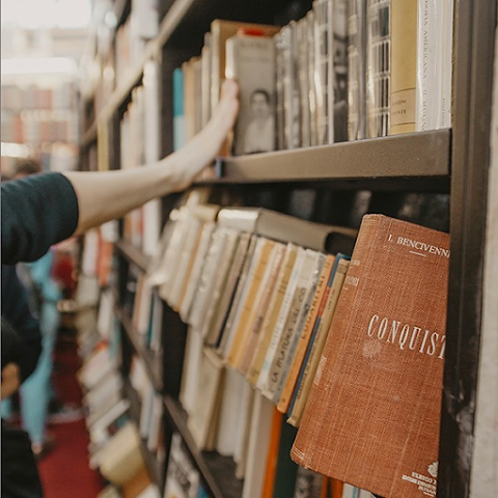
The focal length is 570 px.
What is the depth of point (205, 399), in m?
1.34
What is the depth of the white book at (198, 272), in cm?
125.2
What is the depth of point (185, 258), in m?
1.35
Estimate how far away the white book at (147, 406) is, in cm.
222.3
